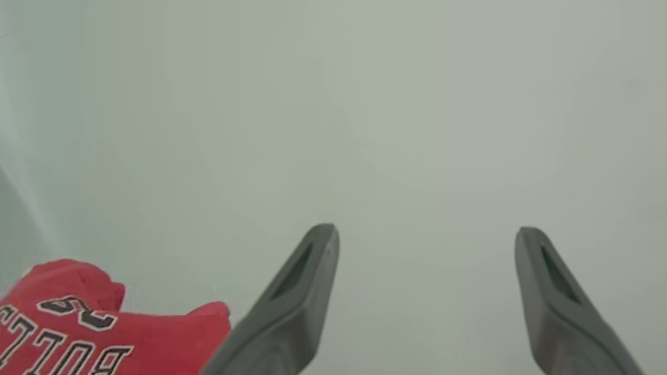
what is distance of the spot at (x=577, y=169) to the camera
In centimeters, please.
52.3
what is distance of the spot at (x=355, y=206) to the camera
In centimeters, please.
67.2
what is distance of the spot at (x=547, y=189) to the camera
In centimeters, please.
54.6
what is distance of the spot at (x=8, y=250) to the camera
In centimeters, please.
102.4
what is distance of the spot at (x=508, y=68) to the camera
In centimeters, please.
53.4
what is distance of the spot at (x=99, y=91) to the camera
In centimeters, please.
81.6
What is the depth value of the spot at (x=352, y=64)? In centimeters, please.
62.2
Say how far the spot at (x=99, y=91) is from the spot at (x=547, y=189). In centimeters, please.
71.2
